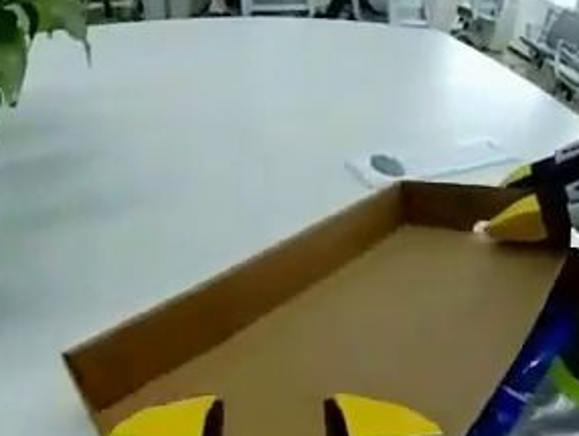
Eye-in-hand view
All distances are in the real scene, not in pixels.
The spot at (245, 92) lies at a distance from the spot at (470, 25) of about 464.3 cm.
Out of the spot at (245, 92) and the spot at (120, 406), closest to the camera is the spot at (120, 406).
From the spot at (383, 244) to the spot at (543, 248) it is 13.1 cm.
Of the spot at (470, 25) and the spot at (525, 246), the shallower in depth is the spot at (525, 246).
